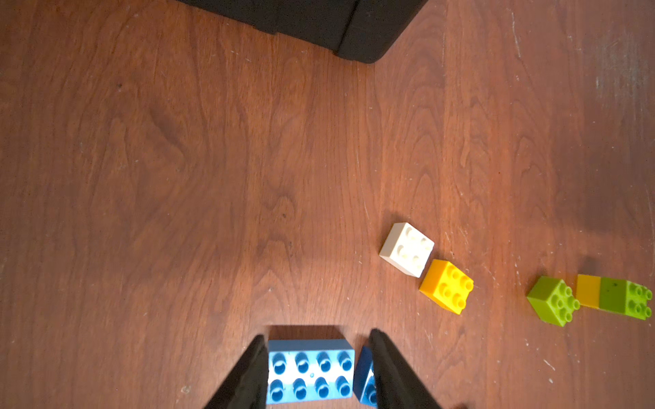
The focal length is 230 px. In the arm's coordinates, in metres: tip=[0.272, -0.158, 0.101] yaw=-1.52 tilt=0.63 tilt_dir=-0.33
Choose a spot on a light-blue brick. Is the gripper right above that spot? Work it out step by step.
Light-blue brick: pixel (311, 370)
Going straight down, the gripper lands at: (295, 287)
Error right in the image ≈ 0.008 m
Error up in the image ≈ -0.049 m
Image right, in the arm's axes = (cos(yaw), sin(yaw)) = (cos(-1.52), sin(-1.52)) = (0.051, -0.999)
Image up, in the arm's axes = (-sin(yaw), cos(yaw)) = (0.999, 0.051)
Move = error right × image right + error up × image up = 0.008 × (0.051, -0.999) + (-0.049) × (0.999, 0.051) = (-0.049, -0.010) m
Target = tip + move = (0.272, -0.158) + (-0.049, -0.010) = (0.223, -0.168) m
Length of the move = √((-0.049)² + (-0.010)²) = 0.050 m
Lined up (within 0.02 m)? 0.050 ≥ 0.02, so no
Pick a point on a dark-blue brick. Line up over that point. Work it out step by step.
Dark-blue brick: pixel (362, 375)
Going straight down, the gripper lands at: (295, 287)
Error right in the image ≈ 0.051 m
Error up in the image ≈ -0.063 m
Image right, in the arm's axes = (cos(yaw), sin(yaw)) = (cos(-1.52), sin(-1.52)) = (0.051, -0.999)
Image up, in the arm's axes = (-sin(yaw), cos(yaw)) = (0.999, 0.051)
Move = error right × image right + error up × image up = 0.051 × (0.051, -0.999) + (-0.063) × (0.999, 0.051) = (-0.060, -0.054) m
Target = tip + move = (0.272, -0.158) + (-0.060, -0.054) = (0.212, -0.212) m
Length of the move = √((-0.060)² + (-0.054)²) = 0.081 m
Lined up already (within 0.02 m)? 0.081 ≥ 0.02, so no
